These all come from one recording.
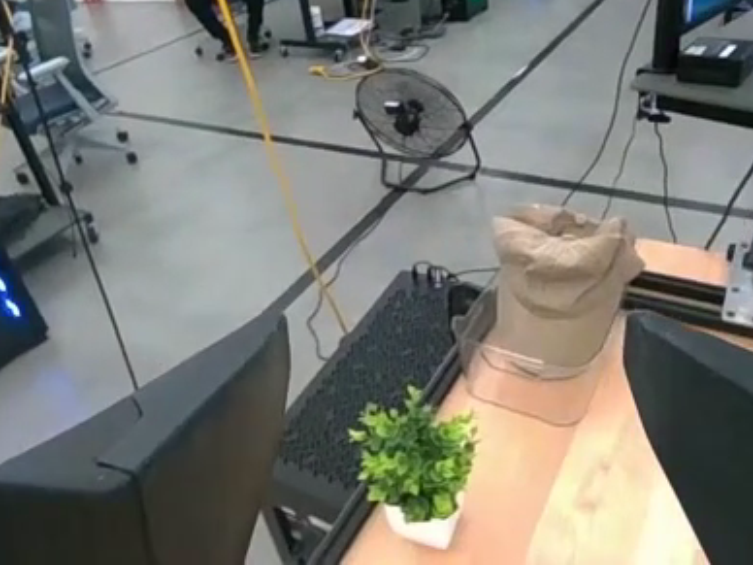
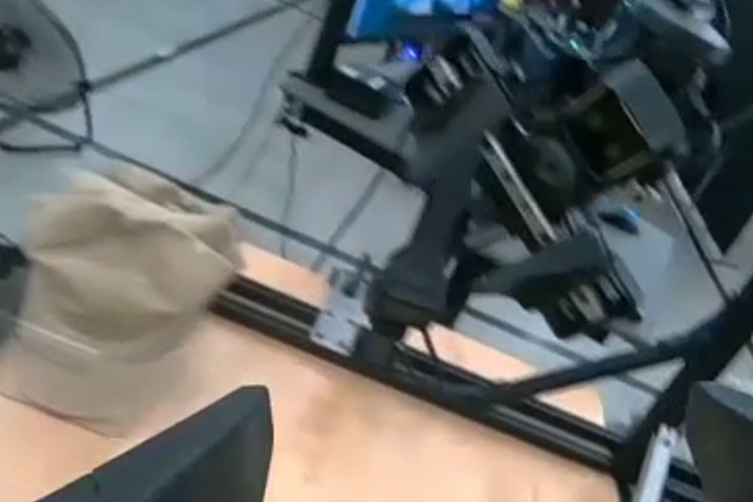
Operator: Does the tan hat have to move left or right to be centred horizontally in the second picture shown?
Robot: right
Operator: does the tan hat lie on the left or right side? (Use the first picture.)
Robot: right
